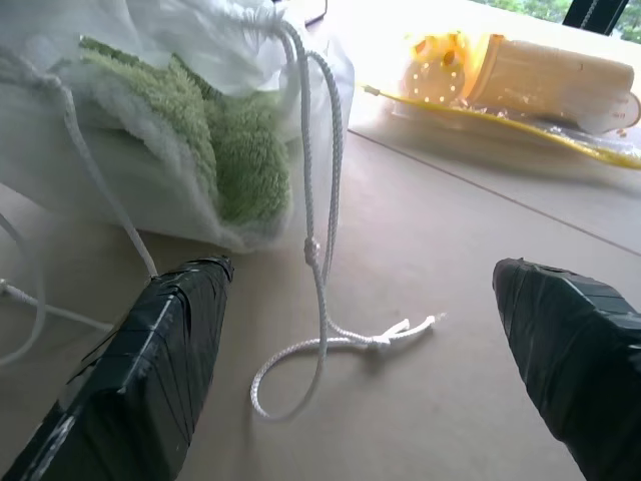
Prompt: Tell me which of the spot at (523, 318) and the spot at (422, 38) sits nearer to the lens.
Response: The spot at (523, 318)

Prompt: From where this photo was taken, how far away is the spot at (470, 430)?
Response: 0.136 meters

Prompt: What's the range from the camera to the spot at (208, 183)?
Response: 0.134 meters

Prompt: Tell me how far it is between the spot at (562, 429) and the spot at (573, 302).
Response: 0.024 meters

